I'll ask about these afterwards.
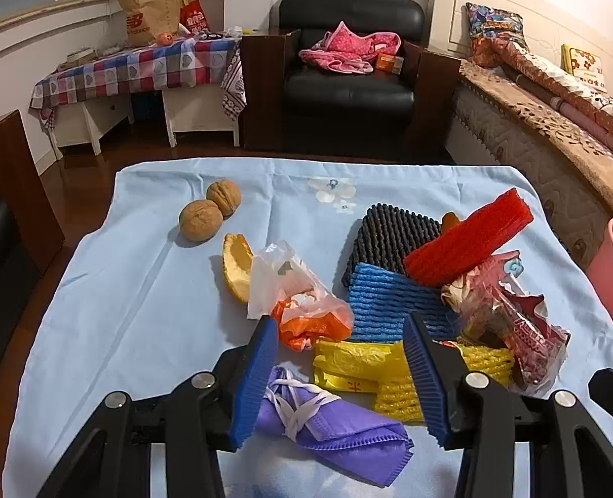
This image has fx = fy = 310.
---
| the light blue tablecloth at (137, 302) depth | 21.6 centimeters |
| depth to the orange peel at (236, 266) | 23.5 centimeters |
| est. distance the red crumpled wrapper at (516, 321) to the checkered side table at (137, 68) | 155.0 centimeters |
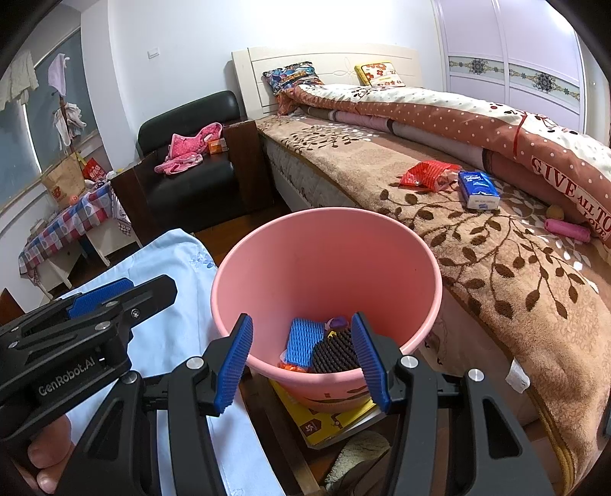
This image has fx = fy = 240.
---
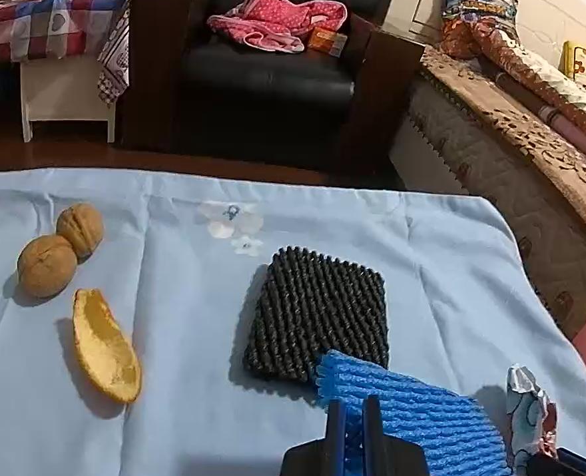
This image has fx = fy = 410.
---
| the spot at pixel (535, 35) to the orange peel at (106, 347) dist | 221.0 centimeters |
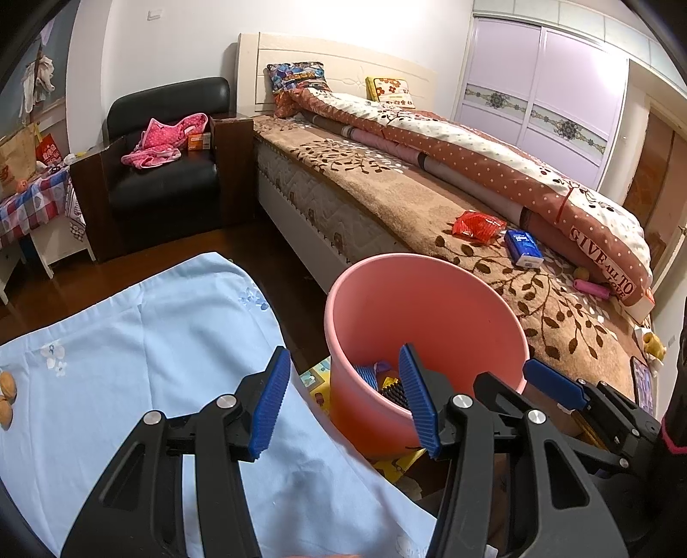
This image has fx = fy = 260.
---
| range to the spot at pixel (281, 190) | 95.0 centimeters |
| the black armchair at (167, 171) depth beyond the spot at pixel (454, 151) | 35.1 centimeters |
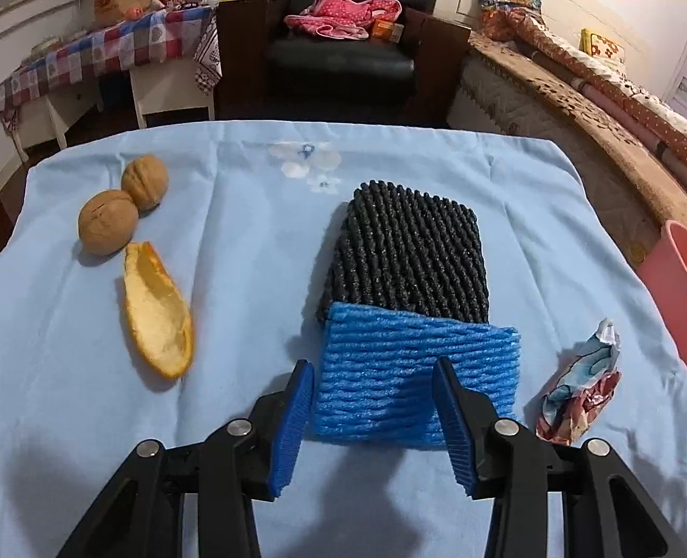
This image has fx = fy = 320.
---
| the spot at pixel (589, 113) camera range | 53.5 centimeters |
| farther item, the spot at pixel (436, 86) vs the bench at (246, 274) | The spot at pixel (436, 86) |
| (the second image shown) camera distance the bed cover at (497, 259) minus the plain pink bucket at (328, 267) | -12.6 centimeters |
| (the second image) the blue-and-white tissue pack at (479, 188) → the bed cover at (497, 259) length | 11.7 centimeters |
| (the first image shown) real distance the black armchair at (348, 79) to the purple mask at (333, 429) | 129.8 centimeters |
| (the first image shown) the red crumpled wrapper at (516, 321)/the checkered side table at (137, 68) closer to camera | The red crumpled wrapper |
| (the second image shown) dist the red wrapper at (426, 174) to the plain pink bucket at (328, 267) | 21.6 centimeters |
